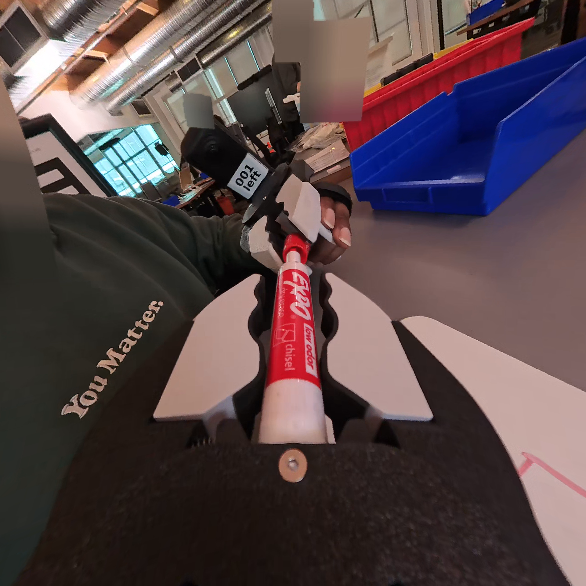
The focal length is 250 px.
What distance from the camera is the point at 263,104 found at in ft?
15.265

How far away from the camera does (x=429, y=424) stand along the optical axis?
6.1 cm

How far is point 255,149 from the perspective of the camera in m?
3.061

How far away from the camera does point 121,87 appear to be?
4.840 meters

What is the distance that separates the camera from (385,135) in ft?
1.382

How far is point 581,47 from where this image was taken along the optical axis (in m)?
0.330

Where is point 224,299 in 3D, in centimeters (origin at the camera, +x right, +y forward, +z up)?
(-3.0, 10.6, -0.3)

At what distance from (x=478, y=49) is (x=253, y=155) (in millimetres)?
650

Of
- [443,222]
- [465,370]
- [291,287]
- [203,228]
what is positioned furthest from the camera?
[203,228]

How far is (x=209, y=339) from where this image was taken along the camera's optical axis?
3.36 inches

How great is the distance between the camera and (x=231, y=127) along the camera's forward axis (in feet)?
10.272

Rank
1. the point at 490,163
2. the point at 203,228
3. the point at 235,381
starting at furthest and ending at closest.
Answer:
the point at 203,228 > the point at 490,163 > the point at 235,381

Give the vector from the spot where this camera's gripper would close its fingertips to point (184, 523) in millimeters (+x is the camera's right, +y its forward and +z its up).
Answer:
(-18, -102, -48)

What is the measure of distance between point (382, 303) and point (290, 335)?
0.675 ft

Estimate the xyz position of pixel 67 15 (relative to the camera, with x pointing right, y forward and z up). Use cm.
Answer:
(-234.3, 255.2, 288.2)

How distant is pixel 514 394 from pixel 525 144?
284 mm

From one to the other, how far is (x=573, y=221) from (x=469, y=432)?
31.1 cm

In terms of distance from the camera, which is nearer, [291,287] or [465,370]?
[291,287]

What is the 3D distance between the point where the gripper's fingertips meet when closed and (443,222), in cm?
28.4

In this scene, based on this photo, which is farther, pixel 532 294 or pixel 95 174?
pixel 95 174

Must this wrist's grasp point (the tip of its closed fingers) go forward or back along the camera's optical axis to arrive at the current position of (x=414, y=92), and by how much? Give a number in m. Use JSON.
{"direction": "forward", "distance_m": 0.451}

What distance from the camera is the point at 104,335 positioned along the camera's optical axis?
225 mm

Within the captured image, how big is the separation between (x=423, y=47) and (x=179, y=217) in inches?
274.84

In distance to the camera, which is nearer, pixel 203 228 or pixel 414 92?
pixel 203 228

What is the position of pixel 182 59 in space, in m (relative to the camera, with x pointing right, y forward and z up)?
(-2.199, 4.900, 4.656)

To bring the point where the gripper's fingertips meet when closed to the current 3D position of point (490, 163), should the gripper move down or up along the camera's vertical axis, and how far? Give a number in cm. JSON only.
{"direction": "up", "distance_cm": 12.4}

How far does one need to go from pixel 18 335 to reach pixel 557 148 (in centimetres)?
61.8
